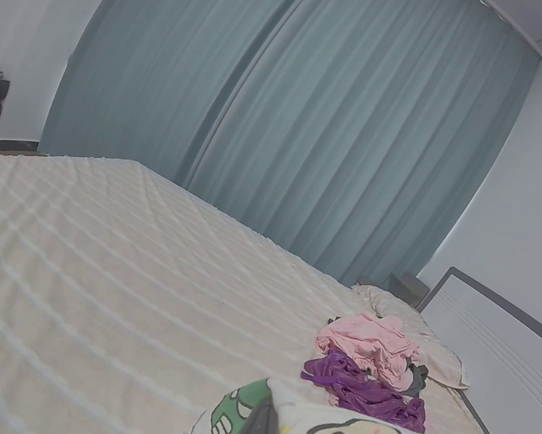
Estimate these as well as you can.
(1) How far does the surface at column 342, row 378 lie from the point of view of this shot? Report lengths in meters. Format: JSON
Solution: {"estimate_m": 0.44}
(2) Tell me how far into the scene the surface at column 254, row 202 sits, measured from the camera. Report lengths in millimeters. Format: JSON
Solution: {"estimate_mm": 1642}
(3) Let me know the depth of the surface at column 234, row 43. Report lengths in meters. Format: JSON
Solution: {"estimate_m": 1.53}
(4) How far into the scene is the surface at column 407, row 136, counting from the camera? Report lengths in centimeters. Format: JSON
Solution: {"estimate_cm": 150}
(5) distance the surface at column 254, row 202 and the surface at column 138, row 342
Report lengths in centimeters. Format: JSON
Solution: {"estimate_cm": 134}
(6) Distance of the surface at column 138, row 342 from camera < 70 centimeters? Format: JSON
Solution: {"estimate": true}
